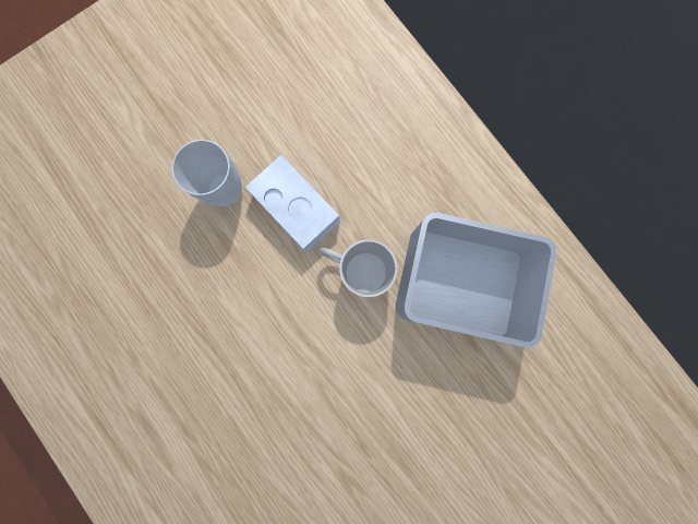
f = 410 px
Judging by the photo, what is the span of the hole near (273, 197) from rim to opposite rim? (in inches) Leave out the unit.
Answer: 1.2
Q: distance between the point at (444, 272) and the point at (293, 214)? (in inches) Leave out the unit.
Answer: 10.6
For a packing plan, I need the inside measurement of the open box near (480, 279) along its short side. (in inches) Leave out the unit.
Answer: 5.7
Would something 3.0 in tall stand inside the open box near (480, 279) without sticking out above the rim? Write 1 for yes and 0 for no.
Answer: 1
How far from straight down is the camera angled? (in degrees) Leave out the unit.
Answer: 6
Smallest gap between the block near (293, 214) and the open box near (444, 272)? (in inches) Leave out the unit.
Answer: 4.9
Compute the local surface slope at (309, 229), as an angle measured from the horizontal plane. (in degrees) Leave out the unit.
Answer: 0
